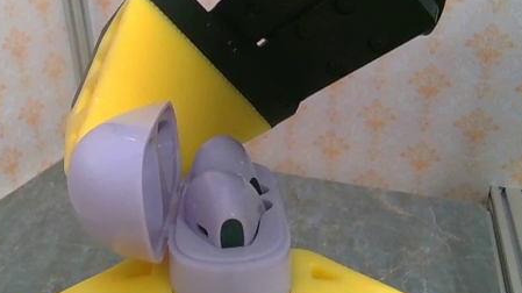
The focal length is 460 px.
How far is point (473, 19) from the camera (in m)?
0.622
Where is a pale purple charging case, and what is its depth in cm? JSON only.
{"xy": [128, 187], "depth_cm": 6.7}
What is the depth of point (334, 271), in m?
0.077
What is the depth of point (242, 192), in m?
0.071
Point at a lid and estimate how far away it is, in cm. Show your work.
Position in the image: (124, 163)
Edge pixels: (123, 114), (123, 255)
Size in the image = 255 − 114 = 141 px
Real size ≈ 2.3 cm
Distance = focal length × real size / size in the image = 460 × 2.3 / 141 = 7.5 cm
